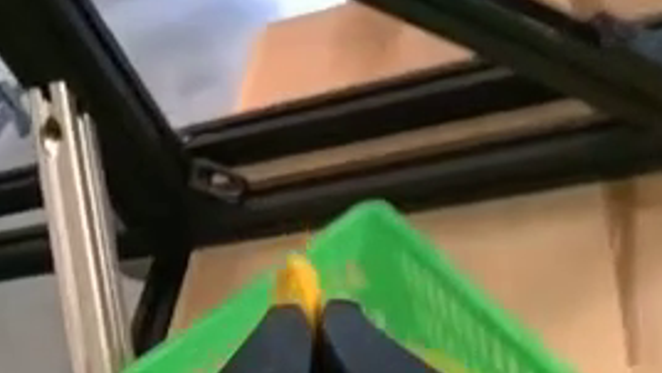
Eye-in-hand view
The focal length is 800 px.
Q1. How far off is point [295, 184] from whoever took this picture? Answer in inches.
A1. Estimated at 14.3 inches.

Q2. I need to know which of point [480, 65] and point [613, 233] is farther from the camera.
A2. Point [480, 65] is the more distant one.

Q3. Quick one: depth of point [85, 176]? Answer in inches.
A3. 12.7 inches or so.

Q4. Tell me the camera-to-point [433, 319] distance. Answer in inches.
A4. 10.7 inches or so.

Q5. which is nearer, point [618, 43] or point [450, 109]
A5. Point [618, 43], by the look of it.

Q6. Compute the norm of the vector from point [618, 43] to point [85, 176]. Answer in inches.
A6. roughly 8.1 inches

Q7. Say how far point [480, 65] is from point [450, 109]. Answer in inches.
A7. 0.9 inches or so.

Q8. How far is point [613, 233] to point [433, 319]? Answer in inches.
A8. That's roughly 3.3 inches.

